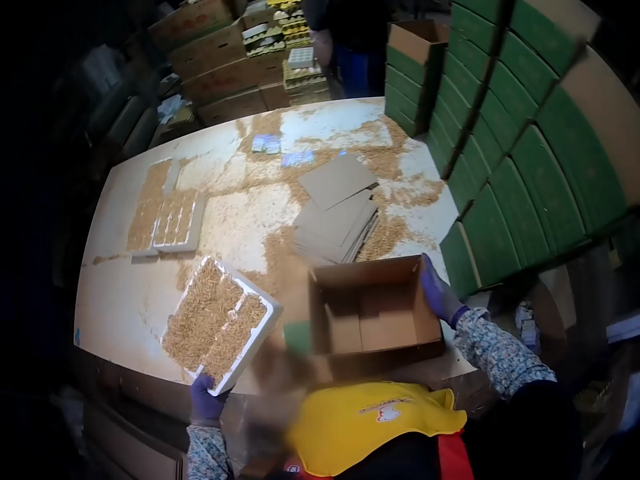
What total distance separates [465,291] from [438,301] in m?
0.204

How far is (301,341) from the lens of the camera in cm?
62.4

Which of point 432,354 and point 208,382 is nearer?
point 208,382

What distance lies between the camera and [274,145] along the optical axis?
0.988 metres

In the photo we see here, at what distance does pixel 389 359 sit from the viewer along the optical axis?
59.5 centimetres

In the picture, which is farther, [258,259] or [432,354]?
[258,259]

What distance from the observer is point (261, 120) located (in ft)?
3.472

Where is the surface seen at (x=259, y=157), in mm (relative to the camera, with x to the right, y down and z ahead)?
(-255, -346, 971)

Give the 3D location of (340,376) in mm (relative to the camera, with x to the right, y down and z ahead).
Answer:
(58, 376, 602)

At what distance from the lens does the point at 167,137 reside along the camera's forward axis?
75.71 inches

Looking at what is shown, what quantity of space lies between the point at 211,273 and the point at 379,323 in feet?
1.443

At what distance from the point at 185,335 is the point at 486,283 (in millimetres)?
679

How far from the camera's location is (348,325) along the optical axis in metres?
0.625

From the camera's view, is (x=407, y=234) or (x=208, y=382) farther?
(x=407, y=234)

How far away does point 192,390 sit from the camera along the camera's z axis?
37.9 cm

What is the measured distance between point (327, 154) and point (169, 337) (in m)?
0.823

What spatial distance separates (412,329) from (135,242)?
3.574 ft

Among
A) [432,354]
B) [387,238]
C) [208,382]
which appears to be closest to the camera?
[208,382]

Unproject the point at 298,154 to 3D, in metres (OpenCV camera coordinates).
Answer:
(-0.086, -0.343, 0.951)

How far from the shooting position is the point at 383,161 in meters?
0.887

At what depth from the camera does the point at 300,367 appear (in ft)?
2.048

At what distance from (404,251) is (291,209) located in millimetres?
410

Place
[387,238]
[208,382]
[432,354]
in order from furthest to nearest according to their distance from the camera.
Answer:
[387,238]
[432,354]
[208,382]
